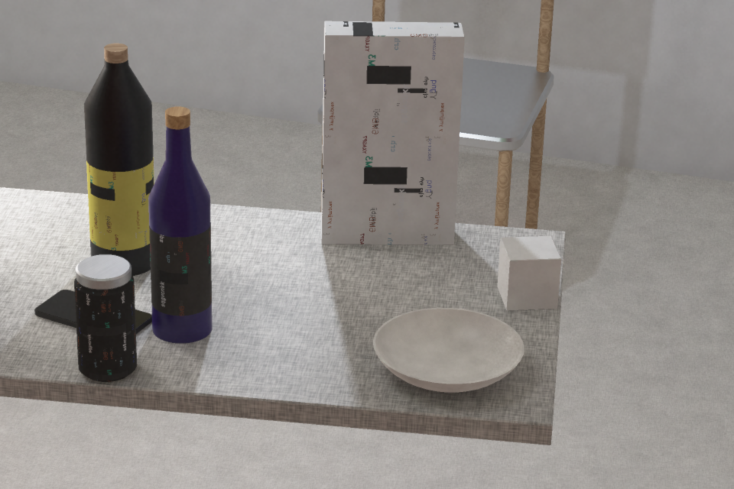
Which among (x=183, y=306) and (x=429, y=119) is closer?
(x=183, y=306)

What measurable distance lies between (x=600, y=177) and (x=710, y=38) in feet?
1.460

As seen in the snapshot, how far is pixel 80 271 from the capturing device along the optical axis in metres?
2.276

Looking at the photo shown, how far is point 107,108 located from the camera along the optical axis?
8.076 ft

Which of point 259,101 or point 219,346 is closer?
point 219,346

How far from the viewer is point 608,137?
16.047 ft

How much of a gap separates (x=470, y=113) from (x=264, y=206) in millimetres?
799

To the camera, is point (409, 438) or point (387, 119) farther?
point (409, 438)

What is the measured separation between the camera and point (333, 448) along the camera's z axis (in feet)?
12.198

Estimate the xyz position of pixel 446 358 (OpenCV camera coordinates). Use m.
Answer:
(0.099, 0.142, 2.390)

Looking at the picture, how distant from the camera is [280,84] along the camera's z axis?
16.668 feet

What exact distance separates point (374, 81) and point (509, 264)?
0.310 metres

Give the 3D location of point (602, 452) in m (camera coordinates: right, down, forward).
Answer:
(0.457, 0.405, 3.728)

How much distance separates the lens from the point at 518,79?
420.3 centimetres

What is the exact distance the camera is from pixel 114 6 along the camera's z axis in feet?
16.778

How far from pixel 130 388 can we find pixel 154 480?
4.330ft

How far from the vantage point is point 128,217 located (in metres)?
2.528

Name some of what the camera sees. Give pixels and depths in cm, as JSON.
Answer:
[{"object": "bottle", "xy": [180, 241], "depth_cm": 234.8}]
